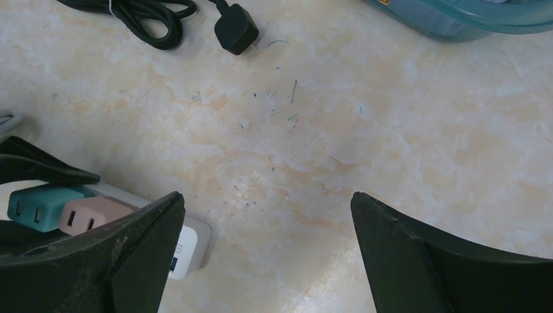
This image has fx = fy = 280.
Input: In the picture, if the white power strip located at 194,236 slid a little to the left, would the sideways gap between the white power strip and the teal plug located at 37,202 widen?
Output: no
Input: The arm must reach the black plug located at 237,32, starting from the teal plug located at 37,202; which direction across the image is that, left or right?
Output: right
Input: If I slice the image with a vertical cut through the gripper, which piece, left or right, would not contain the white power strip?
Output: right
